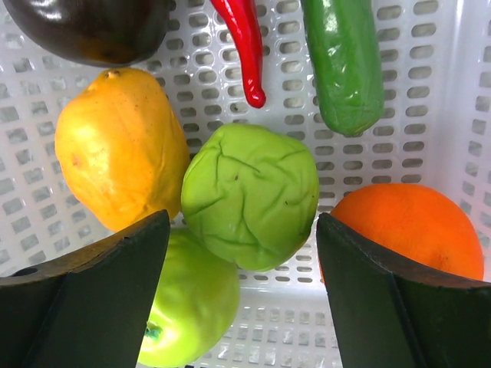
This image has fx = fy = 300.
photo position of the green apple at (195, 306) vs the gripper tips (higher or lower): lower
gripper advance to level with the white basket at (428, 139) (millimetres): 39
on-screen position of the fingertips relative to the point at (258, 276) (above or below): above
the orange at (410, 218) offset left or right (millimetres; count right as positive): 74
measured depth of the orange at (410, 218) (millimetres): 129
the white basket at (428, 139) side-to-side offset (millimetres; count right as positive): 100
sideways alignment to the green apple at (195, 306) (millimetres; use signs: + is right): -23
